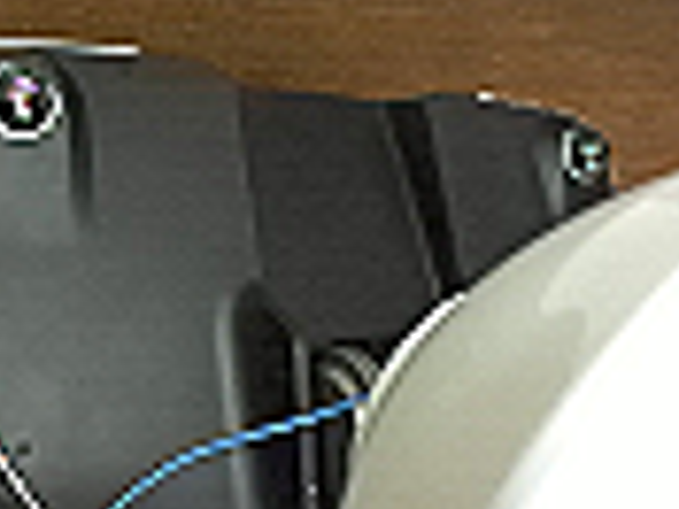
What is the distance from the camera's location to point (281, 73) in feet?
2.47

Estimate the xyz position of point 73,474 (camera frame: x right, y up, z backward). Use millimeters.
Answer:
(-160, -134, -398)

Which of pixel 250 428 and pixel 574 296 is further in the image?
pixel 250 428

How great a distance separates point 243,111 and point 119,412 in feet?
1.00

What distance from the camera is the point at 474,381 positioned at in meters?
0.16

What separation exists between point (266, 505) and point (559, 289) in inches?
13.06

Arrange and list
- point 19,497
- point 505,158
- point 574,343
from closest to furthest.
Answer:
point 574,343
point 19,497
point 505,158

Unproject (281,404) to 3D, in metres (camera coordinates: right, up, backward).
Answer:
(-0.038, -0.099, -0.456)

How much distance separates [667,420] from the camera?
12.7 centimetres

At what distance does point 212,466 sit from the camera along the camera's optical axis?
0.44 meters

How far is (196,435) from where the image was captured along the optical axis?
17.44 inches

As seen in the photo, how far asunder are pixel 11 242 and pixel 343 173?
31.6 cm

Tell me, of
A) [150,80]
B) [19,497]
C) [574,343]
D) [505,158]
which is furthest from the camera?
[505,158]

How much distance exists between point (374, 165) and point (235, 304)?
0.24 metres

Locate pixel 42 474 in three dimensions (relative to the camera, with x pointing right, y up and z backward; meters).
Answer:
(-0.176, -0.132, -0.390)

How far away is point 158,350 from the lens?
451 mm

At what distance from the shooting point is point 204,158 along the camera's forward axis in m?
0.52

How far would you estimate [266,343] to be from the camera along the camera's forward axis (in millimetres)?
471

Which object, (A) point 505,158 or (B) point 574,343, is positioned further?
(A) point 505,158

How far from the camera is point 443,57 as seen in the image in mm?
893

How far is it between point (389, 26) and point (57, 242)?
0.55m

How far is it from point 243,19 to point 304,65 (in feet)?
0.29

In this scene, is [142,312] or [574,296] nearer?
[574,296]
